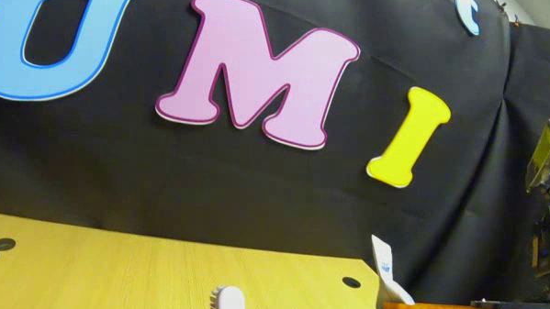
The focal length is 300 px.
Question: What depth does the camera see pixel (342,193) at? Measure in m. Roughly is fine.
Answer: 0.71 meters

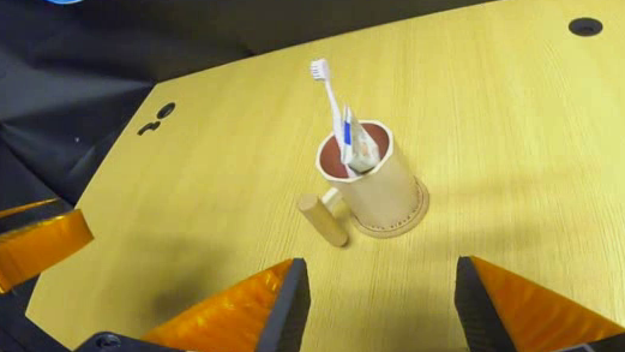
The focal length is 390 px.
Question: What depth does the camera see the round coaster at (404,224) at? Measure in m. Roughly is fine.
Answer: 0.38 meters

